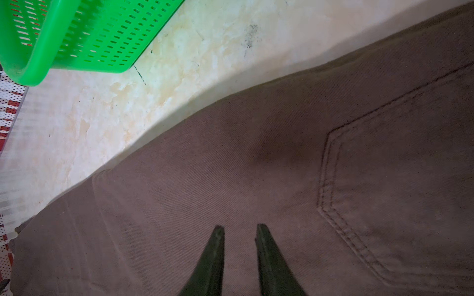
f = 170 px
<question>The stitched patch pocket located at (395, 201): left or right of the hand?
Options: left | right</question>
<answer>right</answer>
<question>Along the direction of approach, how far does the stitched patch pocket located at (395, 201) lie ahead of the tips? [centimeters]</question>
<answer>1.9 centimeters</answer>
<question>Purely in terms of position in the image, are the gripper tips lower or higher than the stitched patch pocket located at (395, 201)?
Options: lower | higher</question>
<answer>lower</answer>
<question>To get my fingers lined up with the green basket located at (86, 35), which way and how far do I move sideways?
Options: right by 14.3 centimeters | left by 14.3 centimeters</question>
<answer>left by 14.3 centimeters</answer>
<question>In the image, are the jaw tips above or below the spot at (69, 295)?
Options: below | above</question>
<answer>above</answer>
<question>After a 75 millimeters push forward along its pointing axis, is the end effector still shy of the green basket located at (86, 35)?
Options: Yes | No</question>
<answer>Yes</answer>
